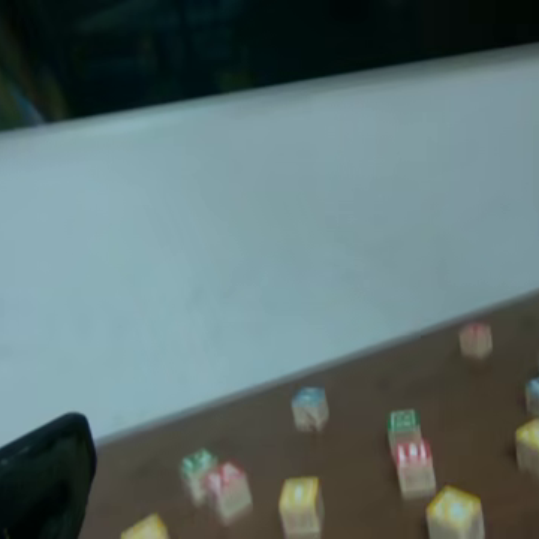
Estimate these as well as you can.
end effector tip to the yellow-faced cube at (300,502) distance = 0.33 m.
